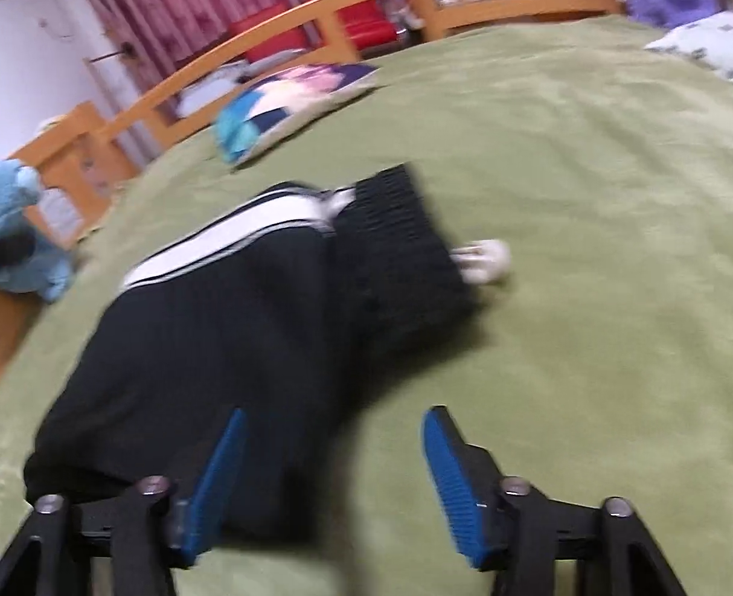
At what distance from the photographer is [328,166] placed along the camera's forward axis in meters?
0.487

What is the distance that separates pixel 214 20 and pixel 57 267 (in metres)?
2.013

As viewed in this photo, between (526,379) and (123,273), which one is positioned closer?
(526,379)

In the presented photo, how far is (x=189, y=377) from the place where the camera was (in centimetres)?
21.0

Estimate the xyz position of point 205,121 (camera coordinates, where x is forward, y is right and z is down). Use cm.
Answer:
(103.2, -50.7, -58.1)

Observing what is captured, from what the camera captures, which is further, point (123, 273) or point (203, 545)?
point (123, 273)

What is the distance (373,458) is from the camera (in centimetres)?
18.7

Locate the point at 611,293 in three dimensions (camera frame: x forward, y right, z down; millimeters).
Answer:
(199, 156, -5)

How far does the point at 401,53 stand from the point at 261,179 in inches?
25.78

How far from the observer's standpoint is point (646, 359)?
162mm

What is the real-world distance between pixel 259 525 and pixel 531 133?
0.446 meters

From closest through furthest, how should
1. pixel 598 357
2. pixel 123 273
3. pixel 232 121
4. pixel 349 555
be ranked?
1. pixel 349 555
2. pixel 598 357
3. pixel 123 273
4. pixel 232 121

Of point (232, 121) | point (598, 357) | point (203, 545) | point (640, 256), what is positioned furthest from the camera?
point (232, 121)

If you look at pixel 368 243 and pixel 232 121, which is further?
pixel 232 121

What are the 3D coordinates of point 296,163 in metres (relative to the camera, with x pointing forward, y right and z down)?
(0.540, -0.105, -0.207)

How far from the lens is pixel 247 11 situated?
5.623ft

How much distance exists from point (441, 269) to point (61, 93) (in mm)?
2352

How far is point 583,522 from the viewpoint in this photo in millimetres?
64

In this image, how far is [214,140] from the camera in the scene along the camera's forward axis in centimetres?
92.4

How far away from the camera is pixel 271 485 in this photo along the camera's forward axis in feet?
0.523

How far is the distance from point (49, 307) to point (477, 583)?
3.099ft

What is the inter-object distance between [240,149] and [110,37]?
8.027 ft

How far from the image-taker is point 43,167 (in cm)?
76.7
